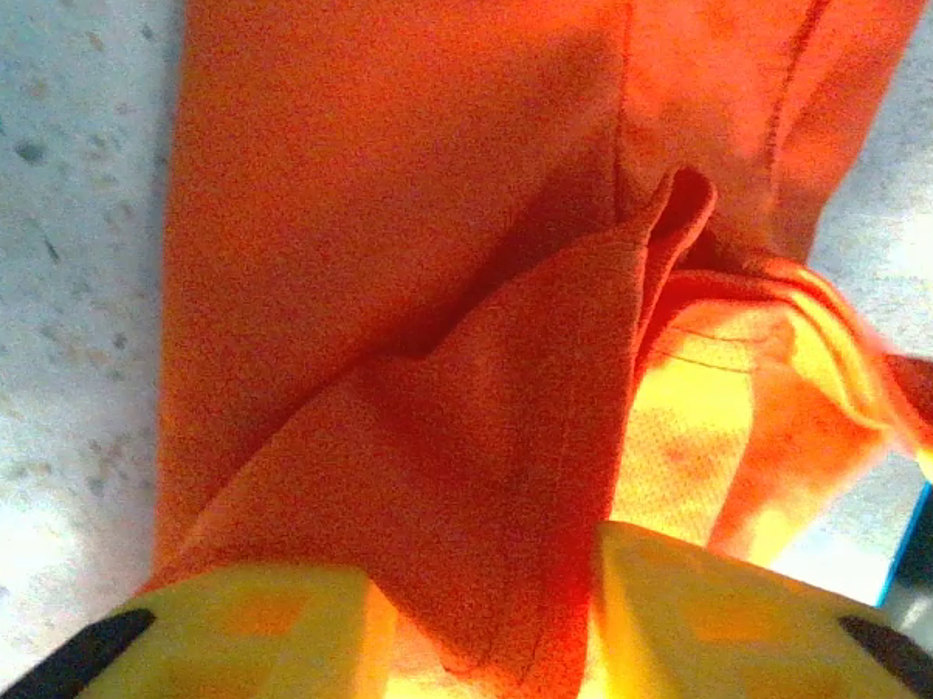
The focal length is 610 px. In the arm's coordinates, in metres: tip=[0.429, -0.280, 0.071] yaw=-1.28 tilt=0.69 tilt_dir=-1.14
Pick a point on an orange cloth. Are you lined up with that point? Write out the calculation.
Orange cloth: at (434, 211)
Spot straight below the gripper: (493, 552)
Gap right in the image ≈ 0.022 m (as if seen from straight overhead; perspective puts the point's pixel left of the landing spot)
Gap up in the image ≈ 0.042 m
Image right, in the arm's axes = (cos(yaw), sin(yaw)) = (cos(-1.28), sin(-1.28)) = (0.287, -0.958)
Image up, in the arm's axes = (-sin(yaw), cos(yaw)) = (0.958, 0.287)
Move = gap right * image right + gap up * image up = 0.022 * (0.287, -0.958) + 0.042 * (0.958, 0.287) = (0.047, -0.009) m
Target = tip + move = (0.429, -0.280) + (0.047, -0.009) = (0.476, -0.289) m
Distance to move = sqrt(0.047^2 + (-0.009)^2) = 0.048 m
Lined up (within 0.02 m)? 0.048 >= 0.02, so no
